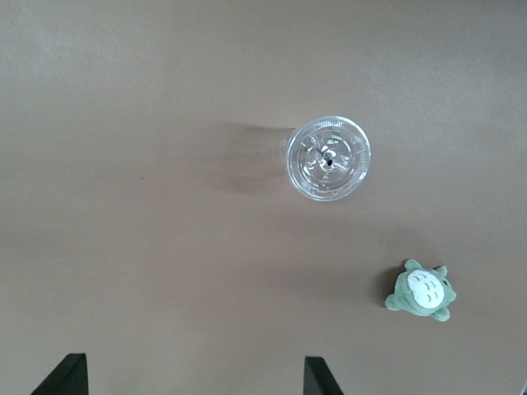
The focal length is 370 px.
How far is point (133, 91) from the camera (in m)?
0.53
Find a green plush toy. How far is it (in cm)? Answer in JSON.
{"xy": [424, 293], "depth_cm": 57.6}
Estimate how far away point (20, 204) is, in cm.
56.8
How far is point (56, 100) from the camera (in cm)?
52.5
